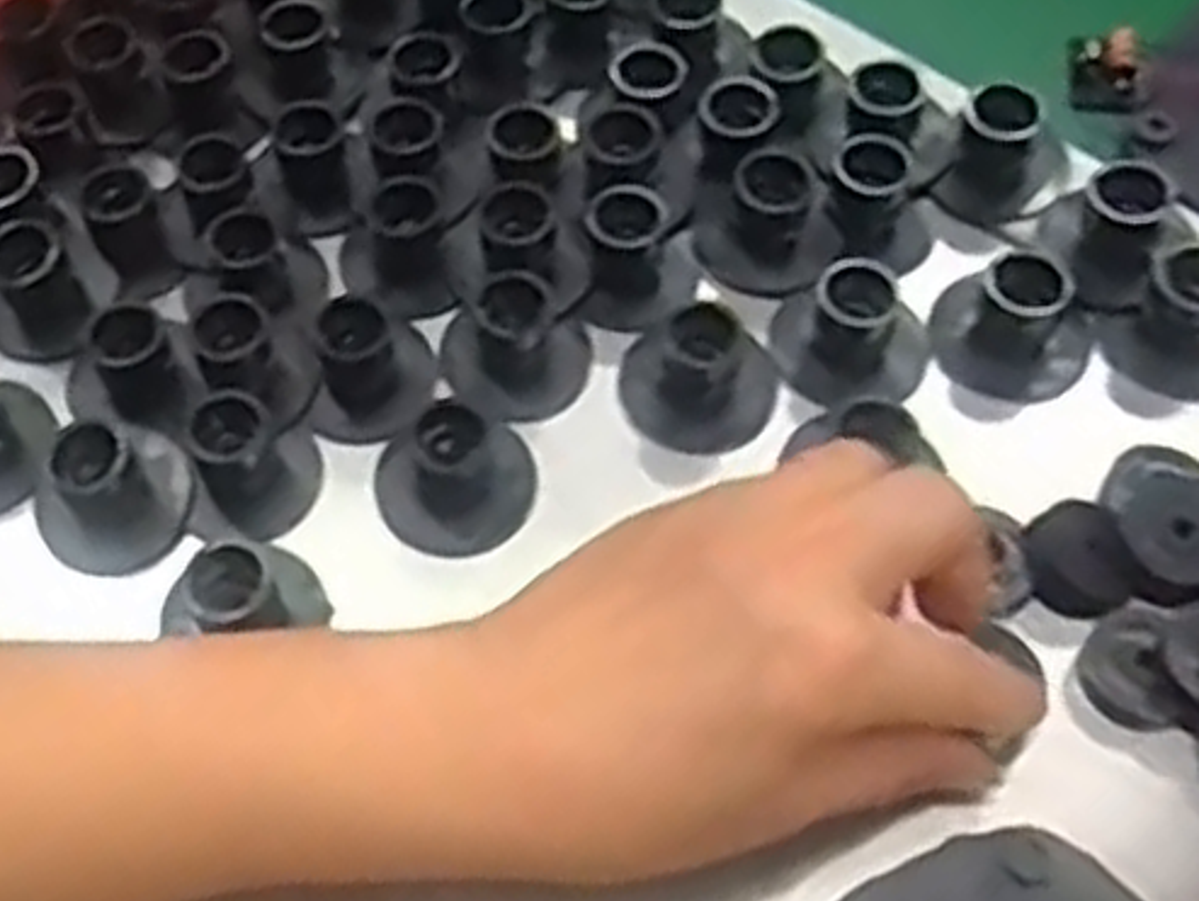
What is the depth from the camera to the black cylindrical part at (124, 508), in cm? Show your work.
Edge pixels: (34, 499), (193, 499)
True size across the line of sight ≈ 4.2 cm
Apparent size = 193 − 34 = 159 px
Focal length ≈ 1580 px
Depth = focal length × true size ÷ apparent size = 1580 × 4.2 ÷ 159 = 41.7 cm
